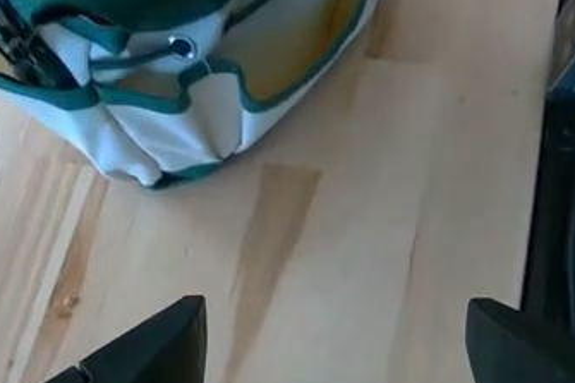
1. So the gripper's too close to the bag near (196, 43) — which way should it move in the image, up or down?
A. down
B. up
A.
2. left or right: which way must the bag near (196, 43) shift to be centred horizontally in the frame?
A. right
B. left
A.
